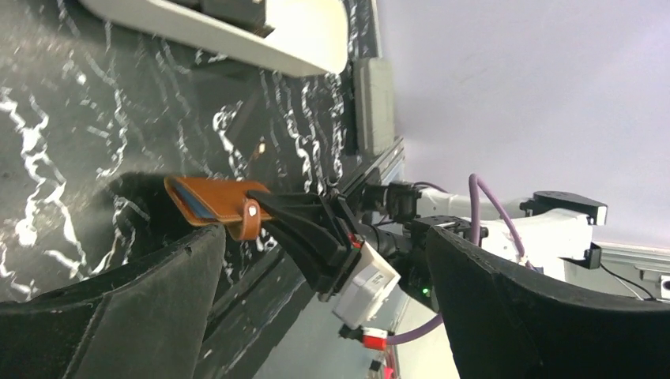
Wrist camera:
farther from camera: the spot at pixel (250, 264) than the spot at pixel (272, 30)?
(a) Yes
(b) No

a

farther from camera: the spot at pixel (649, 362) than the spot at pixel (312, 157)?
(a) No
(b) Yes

a

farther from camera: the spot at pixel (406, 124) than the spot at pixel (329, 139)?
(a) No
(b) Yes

b

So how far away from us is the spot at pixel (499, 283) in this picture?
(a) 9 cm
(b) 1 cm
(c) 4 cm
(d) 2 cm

a

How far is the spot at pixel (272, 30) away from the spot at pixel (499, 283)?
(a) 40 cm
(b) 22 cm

a

